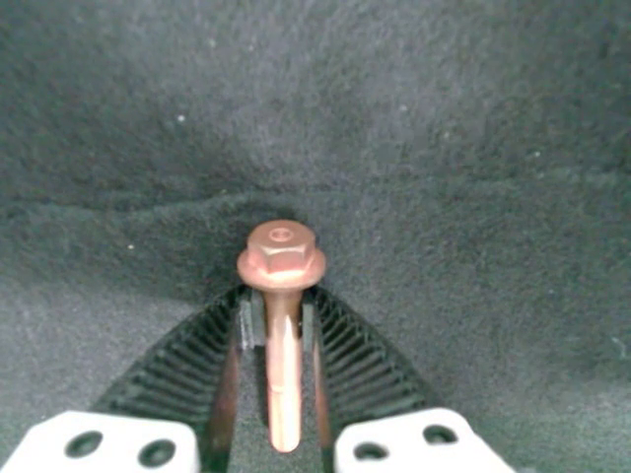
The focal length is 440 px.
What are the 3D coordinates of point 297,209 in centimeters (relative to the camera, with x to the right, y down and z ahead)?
(-0.6, -0.8, 13.4)

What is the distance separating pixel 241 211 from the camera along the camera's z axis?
132 millimetres

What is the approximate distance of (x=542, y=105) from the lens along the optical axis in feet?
0.389

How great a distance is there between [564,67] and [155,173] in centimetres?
11.3

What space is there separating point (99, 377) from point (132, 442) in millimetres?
96

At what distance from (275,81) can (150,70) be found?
32 millimetres

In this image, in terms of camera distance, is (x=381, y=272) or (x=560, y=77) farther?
(x=381, y=272)

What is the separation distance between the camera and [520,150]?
0.409 ft

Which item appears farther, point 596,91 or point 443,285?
point 443,285

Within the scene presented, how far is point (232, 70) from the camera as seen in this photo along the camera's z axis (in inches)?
4.47

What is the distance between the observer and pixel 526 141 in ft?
0.404

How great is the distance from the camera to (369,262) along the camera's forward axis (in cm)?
14.1

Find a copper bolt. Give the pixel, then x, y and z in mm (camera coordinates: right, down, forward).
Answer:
[283, 265], at (-9, 8, 116)

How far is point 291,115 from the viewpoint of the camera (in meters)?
0.119

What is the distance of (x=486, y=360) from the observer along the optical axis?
159 millimetres

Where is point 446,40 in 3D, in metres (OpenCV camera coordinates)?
(0.032, -0.049, 0.111)

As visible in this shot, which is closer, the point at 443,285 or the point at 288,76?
the point at 288,76

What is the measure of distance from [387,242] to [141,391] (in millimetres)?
81
